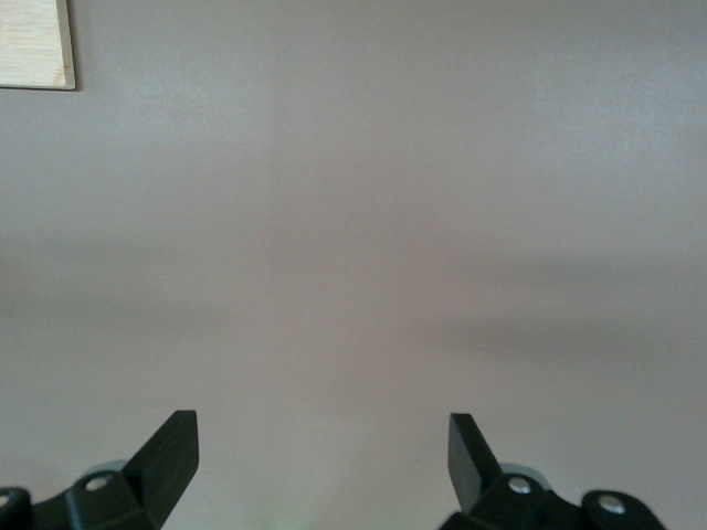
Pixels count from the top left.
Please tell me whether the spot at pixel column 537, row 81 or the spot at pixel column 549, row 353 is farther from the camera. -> The spot at pixel column 549, row 353 is more distant.
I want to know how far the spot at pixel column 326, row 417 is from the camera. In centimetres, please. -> Depth: 57.6 centimeters.
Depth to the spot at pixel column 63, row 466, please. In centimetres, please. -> Somewhere near 61.6 centimeters.
